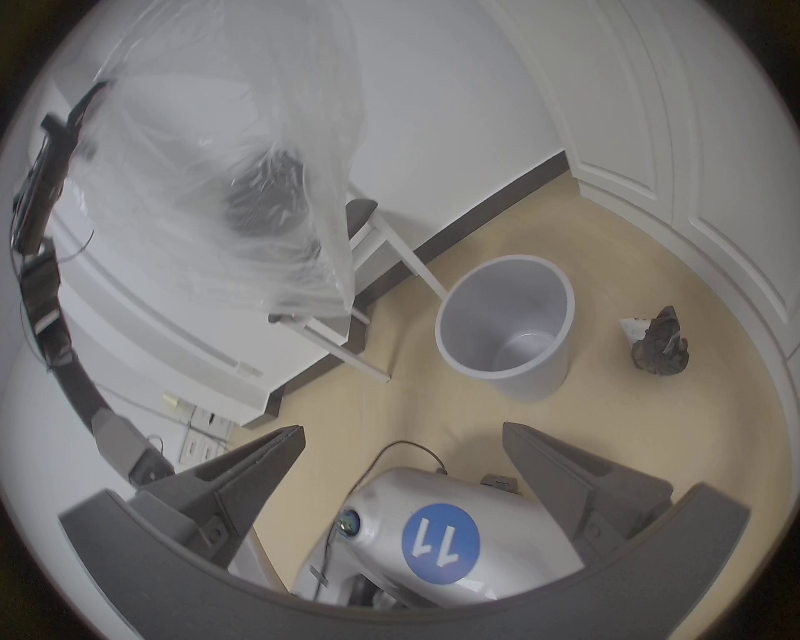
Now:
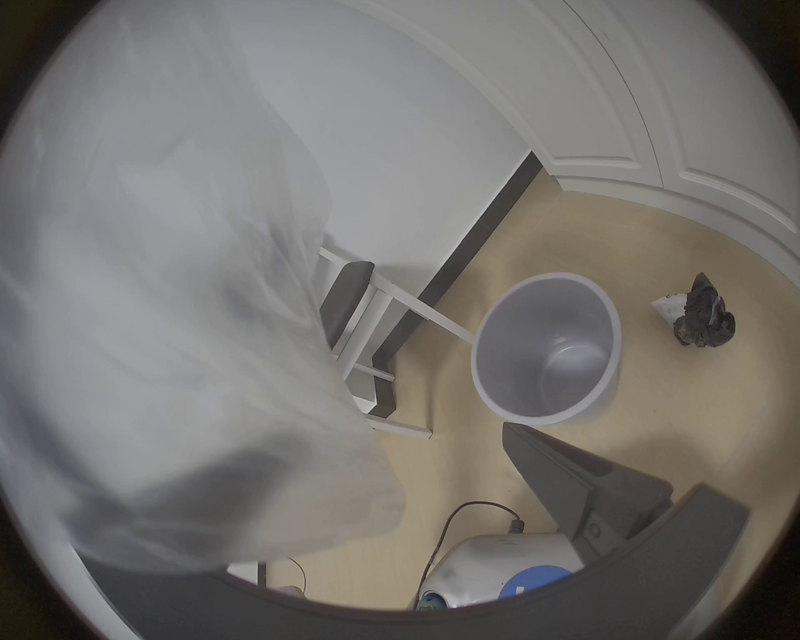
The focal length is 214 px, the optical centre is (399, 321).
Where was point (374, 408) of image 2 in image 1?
[345, 343]
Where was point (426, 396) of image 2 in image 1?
[394, 343]
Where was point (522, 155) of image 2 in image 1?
[553, 150]
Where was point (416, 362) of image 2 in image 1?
[394, 312]
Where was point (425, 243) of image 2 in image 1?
[434, 201]
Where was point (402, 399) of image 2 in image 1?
[372, 342]
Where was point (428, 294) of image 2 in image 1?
[424, 251]
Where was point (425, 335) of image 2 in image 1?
[409, 289]
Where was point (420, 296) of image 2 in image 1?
[415, 250]
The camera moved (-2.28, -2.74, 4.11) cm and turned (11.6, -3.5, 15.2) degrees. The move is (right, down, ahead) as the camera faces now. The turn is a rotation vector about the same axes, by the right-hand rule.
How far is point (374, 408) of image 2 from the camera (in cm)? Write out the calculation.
In image 1: (345, 343)
Lens distortion: small
Corrected for the turn = (345, 343) rotated by (-11.6, 3.5, -15.2) degrees = (370, 400)
Parallax in y = 400 - 408 = -8 px, too small to triangulate
Depth by eye ≈ 83.4 cm
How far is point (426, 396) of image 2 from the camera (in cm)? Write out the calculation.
In image 1: (394, 343)
Lens distortion: small
Corrected for the turn = (394, 343) rotated by (-11.6, 3.5, -15.2) degrees = (419, 387)
Parallax in y = 387 - 396 = -9 px, too small to triangulate
Depth by eye ≈ 75.6 cm
